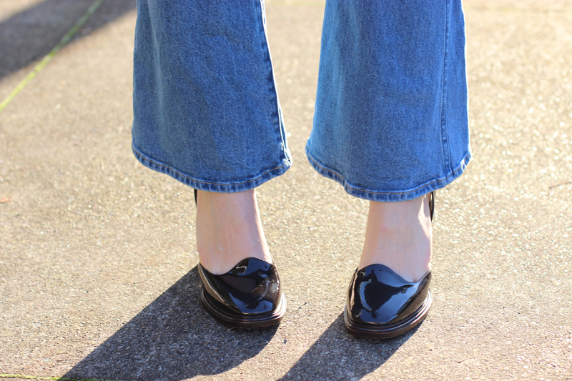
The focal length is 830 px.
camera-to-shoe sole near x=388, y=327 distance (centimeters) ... 94
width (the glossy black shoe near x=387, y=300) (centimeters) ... 9
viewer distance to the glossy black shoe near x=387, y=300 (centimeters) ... 94
